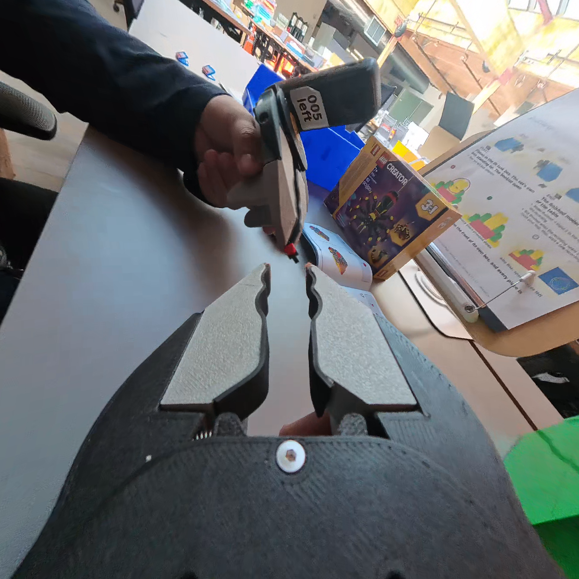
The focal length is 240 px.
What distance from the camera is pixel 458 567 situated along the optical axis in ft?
0.12

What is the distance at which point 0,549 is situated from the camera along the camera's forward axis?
89 mm

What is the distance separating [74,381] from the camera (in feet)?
0.42

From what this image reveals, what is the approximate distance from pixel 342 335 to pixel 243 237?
0.23m

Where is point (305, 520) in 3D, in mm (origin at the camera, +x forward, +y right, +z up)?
(42, 3, -40)

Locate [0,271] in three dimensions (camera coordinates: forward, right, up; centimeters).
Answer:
(19.8, -23.5, 1.4)

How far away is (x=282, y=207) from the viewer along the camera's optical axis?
180 mm

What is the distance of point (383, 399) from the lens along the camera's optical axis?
65mm

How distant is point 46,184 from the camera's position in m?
1.04

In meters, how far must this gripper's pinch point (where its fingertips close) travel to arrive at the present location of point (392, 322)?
0.25

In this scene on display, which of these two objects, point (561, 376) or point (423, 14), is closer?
point (561, 376)

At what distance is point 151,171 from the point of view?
0.27m

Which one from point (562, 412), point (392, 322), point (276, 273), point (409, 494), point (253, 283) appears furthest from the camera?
point (562, 412)

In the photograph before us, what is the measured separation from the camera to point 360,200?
0.42 m

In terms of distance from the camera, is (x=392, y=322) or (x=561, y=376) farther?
(x=561, y=376)

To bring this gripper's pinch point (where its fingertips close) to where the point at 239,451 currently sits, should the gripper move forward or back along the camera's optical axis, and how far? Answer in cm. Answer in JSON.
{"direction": "back", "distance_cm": 10.2}

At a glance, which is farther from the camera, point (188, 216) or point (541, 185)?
point (541, 185)

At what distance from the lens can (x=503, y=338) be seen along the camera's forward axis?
316 mm

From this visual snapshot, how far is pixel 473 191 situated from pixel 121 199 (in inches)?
19.27

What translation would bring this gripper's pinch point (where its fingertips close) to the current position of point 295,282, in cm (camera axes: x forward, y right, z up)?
(12.9, 0.7, -0.6)

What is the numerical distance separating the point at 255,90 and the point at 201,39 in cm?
65.7

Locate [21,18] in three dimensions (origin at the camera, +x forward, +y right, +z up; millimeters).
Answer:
(221, -244, 246)

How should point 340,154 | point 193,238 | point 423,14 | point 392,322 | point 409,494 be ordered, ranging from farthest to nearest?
point 423,14 → point 340,154 → point 392,322 → point 193,238 → point 409,494

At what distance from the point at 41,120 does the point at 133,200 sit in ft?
0.74

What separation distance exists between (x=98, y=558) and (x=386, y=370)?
71mm

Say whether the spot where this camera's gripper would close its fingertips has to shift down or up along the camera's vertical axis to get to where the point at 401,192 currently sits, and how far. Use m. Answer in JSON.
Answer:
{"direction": "up", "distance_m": 0.130}

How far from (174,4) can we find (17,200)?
4.848 ft
